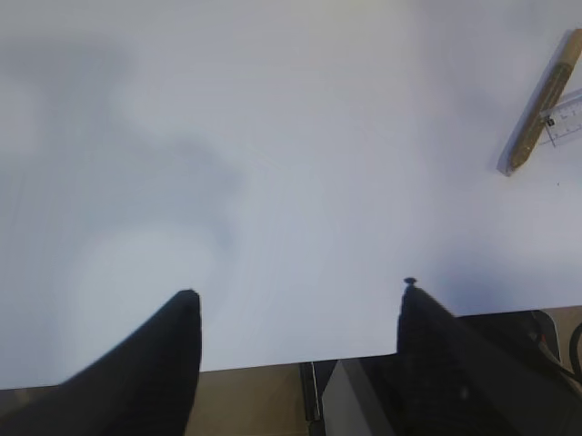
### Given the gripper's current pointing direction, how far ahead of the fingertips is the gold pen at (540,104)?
roughly 25.9 cm

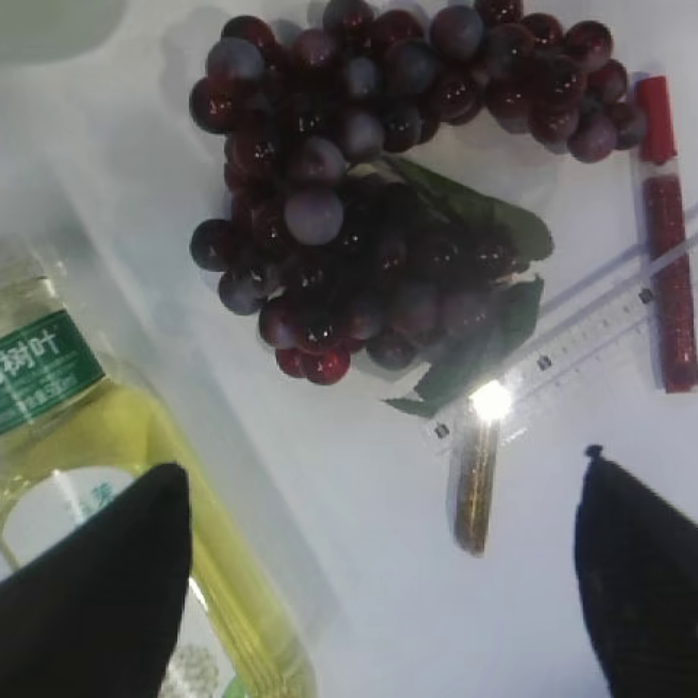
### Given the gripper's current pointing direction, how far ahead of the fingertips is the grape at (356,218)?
roughly 13.1 cm

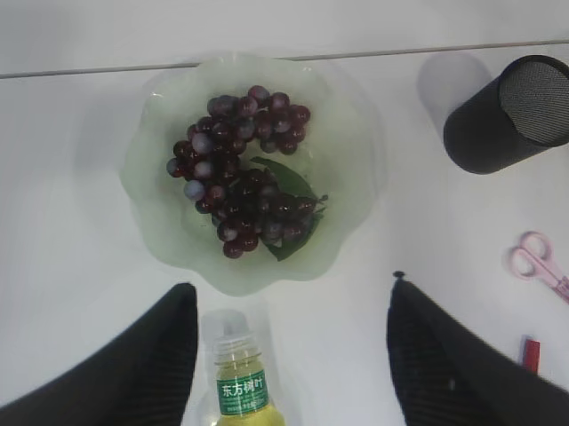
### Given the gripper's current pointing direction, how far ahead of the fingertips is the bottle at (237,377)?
roughly 17.7 cm

